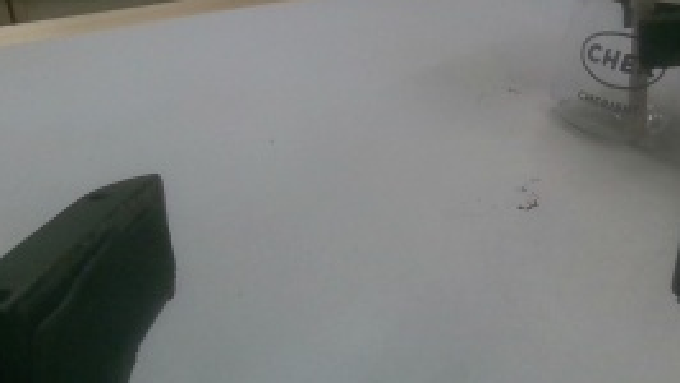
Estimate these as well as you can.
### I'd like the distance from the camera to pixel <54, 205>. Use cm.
About 23.7 centimetres

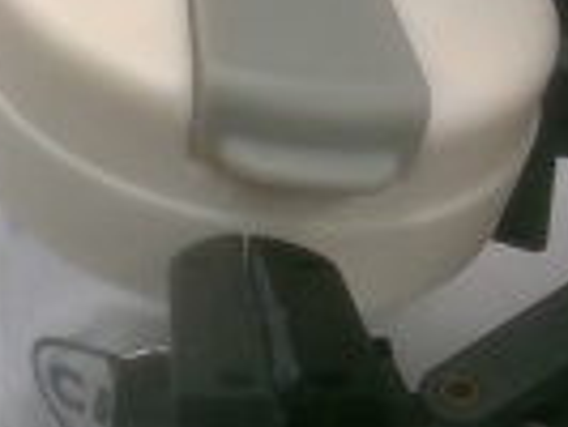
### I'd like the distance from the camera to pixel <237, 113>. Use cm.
About 9.9 centimetres

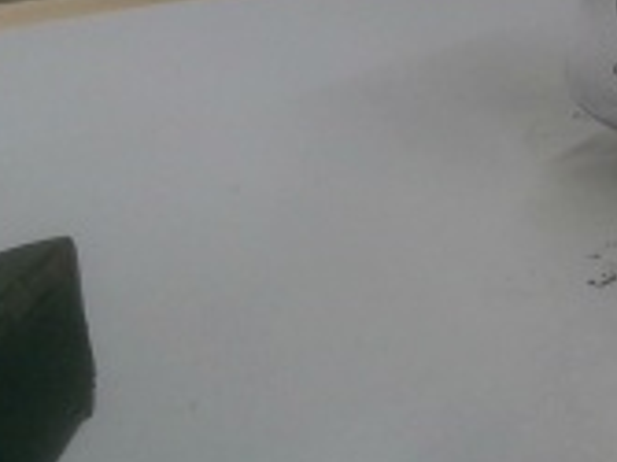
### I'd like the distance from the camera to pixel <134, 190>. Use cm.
About 29.1 centimetres

